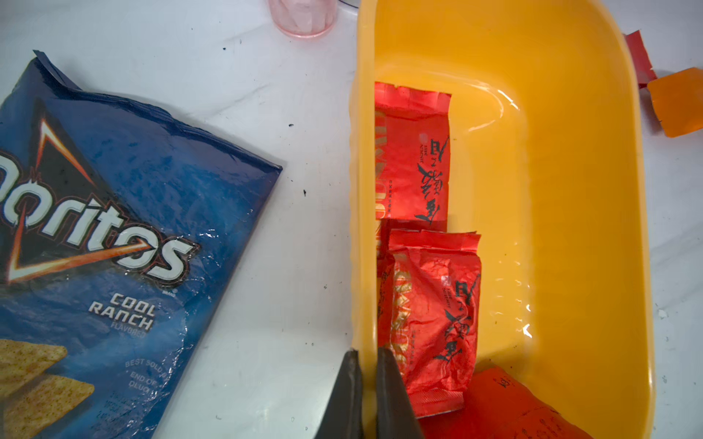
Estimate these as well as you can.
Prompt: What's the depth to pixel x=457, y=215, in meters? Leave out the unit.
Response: 0.180

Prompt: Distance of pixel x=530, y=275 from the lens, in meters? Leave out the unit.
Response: 0.188

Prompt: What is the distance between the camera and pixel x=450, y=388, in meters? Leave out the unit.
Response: 0.139

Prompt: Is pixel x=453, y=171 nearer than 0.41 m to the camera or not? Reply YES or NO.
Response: YES.

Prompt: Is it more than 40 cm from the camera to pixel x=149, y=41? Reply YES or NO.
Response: NO.

